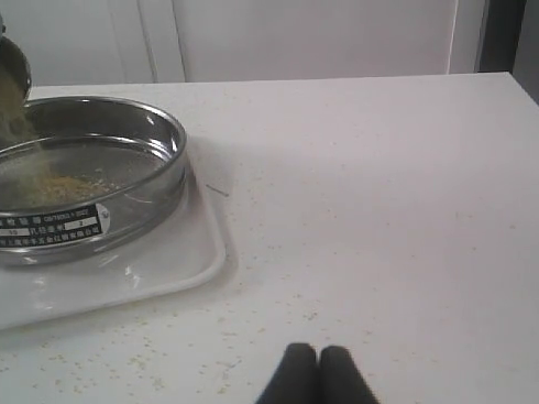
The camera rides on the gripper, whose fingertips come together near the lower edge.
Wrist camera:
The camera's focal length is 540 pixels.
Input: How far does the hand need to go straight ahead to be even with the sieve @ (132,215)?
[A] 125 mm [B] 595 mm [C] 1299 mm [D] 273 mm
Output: D
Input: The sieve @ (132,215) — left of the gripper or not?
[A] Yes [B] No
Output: A
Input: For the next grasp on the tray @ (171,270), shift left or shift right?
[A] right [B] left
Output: B
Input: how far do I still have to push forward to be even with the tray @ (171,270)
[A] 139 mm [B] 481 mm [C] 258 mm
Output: C
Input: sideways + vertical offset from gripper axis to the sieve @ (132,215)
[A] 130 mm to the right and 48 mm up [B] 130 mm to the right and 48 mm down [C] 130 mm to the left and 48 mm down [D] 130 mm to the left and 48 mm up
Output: C
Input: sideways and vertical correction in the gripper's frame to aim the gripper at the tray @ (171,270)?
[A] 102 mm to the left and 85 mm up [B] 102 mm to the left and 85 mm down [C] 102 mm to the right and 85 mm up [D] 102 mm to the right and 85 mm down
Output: B
